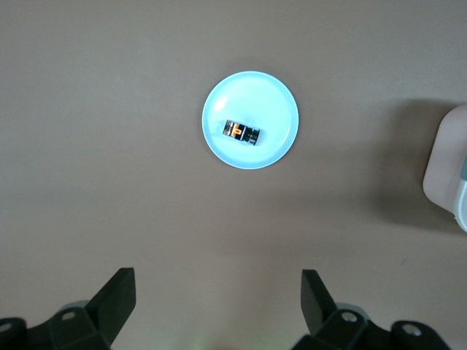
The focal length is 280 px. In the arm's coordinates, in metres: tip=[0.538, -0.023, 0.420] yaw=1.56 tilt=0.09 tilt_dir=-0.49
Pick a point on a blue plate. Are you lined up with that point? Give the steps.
Blue plate: at (251, 120)
Spot straight below the gripper: (239, 173)
Offset right in the image ≈ 0.026 m
Offset up in the image ≈ 0.107 m
Image right, in the arm's axes = (cos(yaw), sin(yaw)) = (cos(1.56), sin(1.56)) = (0.011, 1.000)
Image up, in the arm's axes = (-sin(yaw), cos(yaw)) = (-1.000, 0.011)
Move = offset right · image right + offset up · image up = 0.026 · (0.011, 1.000) + 0.107 · (-1.000, 0.011) = (-0.107, 0.027) m
New position = tip + move = (0.538, -0.023) + (-0.107, 0.027) = (0.431, 0.004) m
Distance to move = √((-0.107)² + 0.027²) = 0.110 m
Lined up (within 0.02 m)? 0.110 ≥ 0.02, so no
